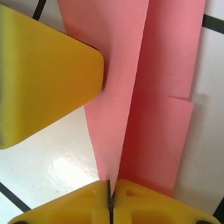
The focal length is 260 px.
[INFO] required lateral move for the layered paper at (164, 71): right
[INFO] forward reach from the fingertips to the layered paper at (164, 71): 1.4 centimetres
